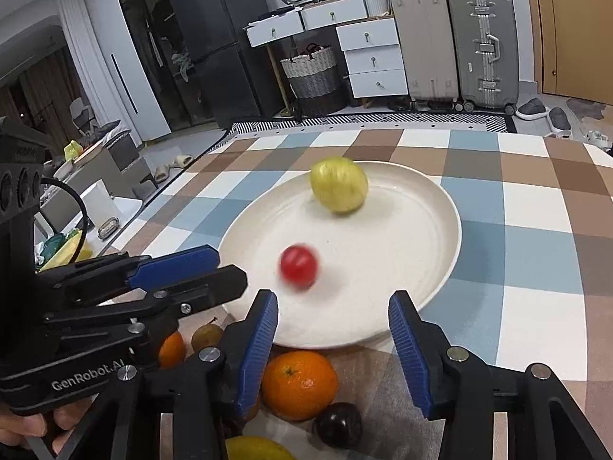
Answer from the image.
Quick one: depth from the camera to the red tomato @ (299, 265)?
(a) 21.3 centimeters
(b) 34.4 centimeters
(a) 21.3 centimeters
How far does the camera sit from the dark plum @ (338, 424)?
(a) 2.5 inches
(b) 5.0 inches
(b) 5.0 inches
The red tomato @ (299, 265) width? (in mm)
31 millimeters
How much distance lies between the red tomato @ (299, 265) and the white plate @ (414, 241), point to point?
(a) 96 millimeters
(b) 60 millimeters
(a) 96 millimeters
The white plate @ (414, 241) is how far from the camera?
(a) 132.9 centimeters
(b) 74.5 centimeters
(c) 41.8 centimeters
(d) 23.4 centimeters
(d) 23.4 centimeters
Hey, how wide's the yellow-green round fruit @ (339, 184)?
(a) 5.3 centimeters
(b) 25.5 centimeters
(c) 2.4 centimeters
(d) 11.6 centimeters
(a) 5.3 centimeters
